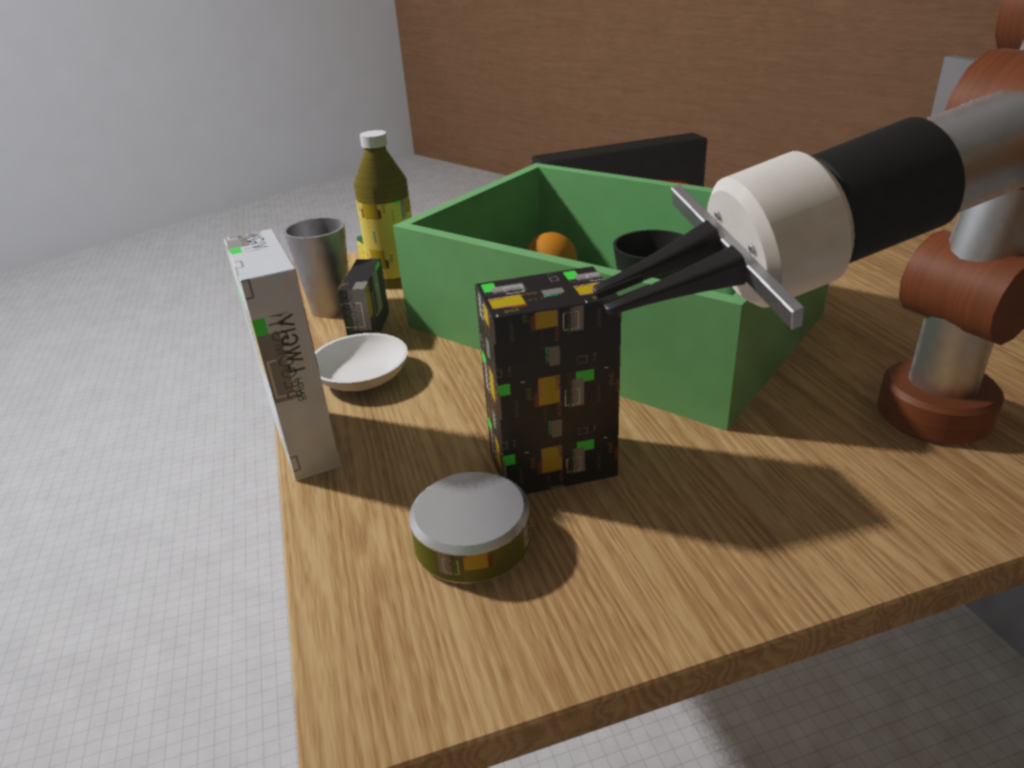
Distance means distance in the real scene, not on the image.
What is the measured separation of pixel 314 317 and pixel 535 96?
3.11 m

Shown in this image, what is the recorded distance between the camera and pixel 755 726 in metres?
1.22

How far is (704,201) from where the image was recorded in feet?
2.66

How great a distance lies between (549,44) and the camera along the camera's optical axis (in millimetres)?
3452

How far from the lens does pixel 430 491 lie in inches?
20.81

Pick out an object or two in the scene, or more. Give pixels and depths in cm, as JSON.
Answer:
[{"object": "can", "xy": [470, 527], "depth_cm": 49.4}, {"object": "box", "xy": [550, 378], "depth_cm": 52.1}]

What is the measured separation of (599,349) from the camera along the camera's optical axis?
51.9 centimetres

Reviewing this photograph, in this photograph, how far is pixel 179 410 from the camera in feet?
7.10

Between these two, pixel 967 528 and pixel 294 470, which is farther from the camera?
pixel 294 470

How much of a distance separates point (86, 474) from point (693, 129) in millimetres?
2587

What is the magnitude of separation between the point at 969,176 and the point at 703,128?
2926mm

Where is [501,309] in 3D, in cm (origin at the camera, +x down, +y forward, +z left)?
(-5.1, 49.7, 0.7)

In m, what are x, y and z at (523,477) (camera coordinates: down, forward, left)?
(0.072, 0.562, -0.009)

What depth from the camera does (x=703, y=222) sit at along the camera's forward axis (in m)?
0.38

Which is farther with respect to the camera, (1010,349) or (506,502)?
(1010,349)

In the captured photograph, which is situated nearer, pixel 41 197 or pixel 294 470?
pixel 294 470

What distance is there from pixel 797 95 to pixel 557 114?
1234 millimetres

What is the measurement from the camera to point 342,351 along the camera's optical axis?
2.502 ft
